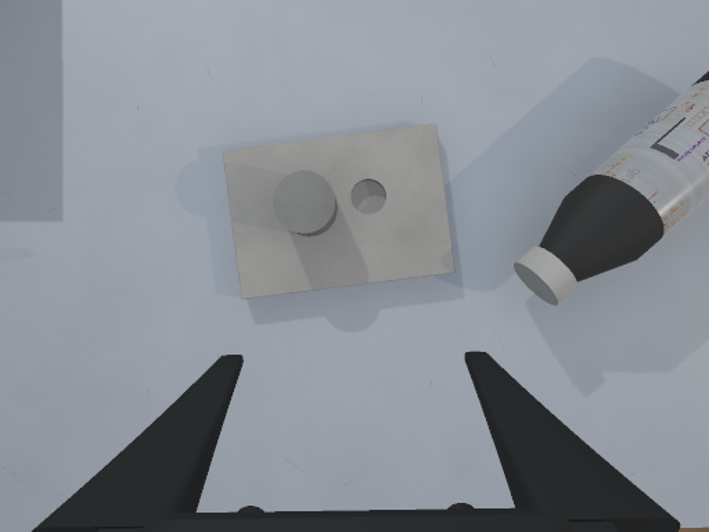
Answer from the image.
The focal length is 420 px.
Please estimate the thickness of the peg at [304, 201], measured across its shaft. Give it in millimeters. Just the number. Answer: 32
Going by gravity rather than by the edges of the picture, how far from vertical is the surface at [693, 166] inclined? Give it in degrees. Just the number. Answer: 90
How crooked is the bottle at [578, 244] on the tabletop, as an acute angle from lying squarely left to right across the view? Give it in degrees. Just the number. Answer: 41
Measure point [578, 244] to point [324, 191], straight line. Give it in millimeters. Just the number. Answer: 127
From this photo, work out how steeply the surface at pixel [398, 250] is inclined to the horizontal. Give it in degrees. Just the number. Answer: 0
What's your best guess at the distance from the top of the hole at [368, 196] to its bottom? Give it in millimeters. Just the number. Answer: 6
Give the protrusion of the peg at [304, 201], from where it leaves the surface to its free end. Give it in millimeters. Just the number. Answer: 25
